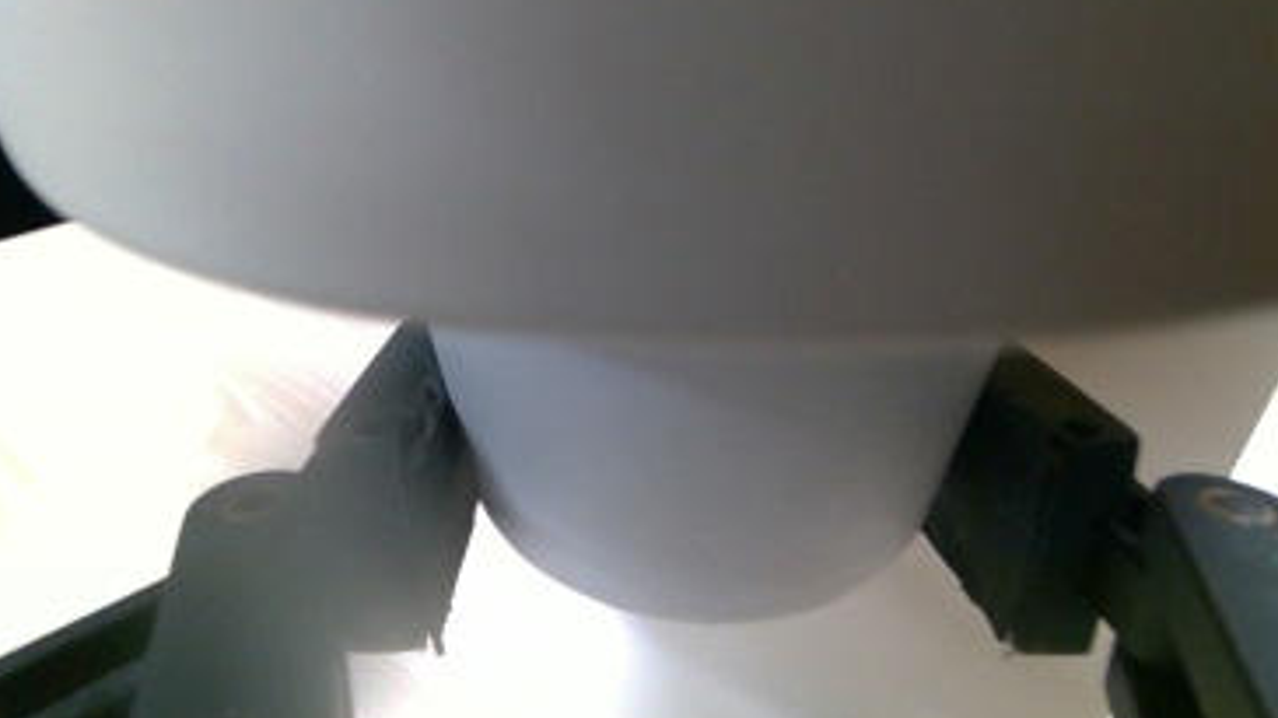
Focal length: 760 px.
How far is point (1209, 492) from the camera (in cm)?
6.3
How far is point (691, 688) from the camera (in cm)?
18.2
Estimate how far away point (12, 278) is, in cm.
41.5
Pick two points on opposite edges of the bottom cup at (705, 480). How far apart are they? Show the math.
Actual size: about 4.5 cm
Edge pixels: (480, 473), (935, 488)
Apparent size = sqrt((935 - 480)^2 + (488 - 473)^2) = 455 px
